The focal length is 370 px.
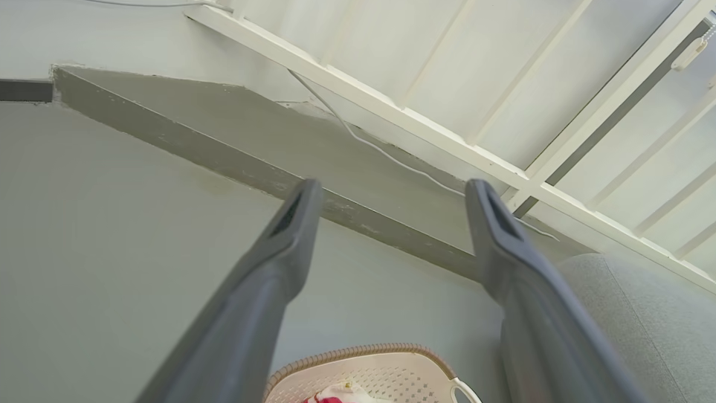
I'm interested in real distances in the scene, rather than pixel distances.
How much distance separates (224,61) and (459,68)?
594 mm

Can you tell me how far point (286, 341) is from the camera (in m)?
0.60

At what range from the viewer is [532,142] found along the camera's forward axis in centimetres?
106.6

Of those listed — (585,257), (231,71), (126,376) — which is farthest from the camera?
(231,71)

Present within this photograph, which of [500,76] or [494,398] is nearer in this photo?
[494,398]

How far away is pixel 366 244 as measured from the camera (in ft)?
2.73

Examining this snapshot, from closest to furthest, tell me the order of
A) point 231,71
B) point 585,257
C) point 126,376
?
1. point 126,376
2. point 585,257
3. point 231,71

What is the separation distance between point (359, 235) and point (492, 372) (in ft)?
1.28

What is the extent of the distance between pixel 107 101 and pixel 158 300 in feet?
1.32

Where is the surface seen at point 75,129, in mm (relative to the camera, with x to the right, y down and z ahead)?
(-520, -132, 678)

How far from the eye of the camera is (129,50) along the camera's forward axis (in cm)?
69.9

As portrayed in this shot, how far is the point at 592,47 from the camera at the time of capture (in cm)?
87.2

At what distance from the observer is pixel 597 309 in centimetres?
55.1

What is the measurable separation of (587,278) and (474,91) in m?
0.59

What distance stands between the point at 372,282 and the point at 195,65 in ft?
2.00

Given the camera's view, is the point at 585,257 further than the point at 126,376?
Yes

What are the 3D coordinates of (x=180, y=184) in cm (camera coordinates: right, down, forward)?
(-33.6, -3.4, 71.0)

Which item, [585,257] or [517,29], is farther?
[517,29]

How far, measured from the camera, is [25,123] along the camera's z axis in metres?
0.64

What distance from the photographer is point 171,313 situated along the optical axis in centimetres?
54.9

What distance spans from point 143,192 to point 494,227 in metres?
0.70

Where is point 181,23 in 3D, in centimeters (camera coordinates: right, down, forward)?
(-34.9, -35.3, 70.7)

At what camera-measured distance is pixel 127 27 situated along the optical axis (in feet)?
2.17
